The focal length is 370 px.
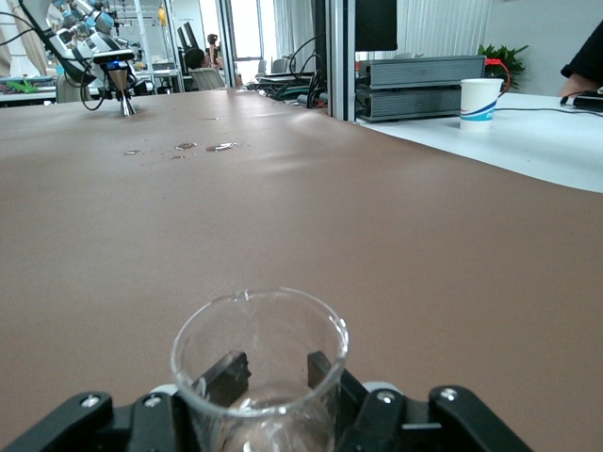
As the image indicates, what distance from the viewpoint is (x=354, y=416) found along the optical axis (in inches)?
4.23

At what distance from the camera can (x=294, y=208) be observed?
1.123 feet

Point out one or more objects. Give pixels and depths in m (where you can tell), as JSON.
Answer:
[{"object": "paper cup", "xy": [479, 99], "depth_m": 0.628}, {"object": "clear glass beaker", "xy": [259, 406]}]

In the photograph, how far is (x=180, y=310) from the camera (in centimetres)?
21.2

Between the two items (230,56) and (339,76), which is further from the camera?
(230,56)

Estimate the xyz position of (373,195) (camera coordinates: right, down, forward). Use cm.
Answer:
(6.9, -3.2, 36.2)

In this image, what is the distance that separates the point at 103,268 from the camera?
259mm

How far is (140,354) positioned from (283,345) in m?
0.08

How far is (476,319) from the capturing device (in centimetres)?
19.1

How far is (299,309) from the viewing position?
144 mm

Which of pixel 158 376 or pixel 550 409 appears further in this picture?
pixel 158 376

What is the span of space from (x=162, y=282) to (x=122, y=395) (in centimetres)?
9.0

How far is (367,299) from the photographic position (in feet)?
0.69

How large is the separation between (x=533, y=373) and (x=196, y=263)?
20.8 centimetres

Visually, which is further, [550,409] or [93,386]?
[93,386]

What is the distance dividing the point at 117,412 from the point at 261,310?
57 millimetres

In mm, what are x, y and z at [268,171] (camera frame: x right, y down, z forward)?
(-44, -69, 451)

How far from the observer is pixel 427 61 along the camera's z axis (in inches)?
29.30
